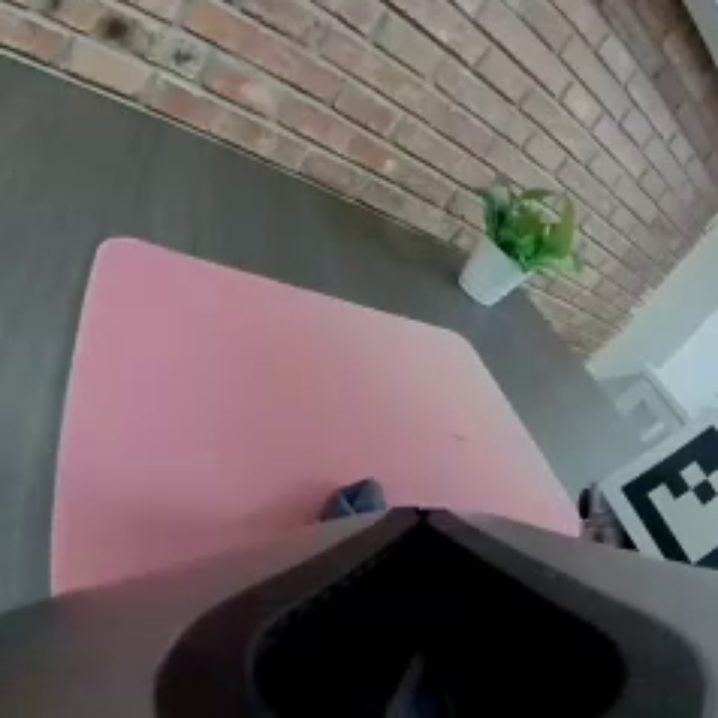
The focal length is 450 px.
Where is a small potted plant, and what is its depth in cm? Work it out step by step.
Position in the image: (526, 224)
Endpoints: (480, 240), (575, 257)
Span in pixels = √((575 − 480)² + (257 − 240)²) = 97 px
Real span ≈ 16.2 cm
Distance from the camera = focal length × real span ÷ span in pixels = 450 × 16.2 ÷ 97 = 75.2 cm
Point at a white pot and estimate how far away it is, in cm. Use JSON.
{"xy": [487, 279], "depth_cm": 75.2}
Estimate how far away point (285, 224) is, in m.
0.557
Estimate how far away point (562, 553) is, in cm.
8.2
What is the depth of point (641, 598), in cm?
6.3
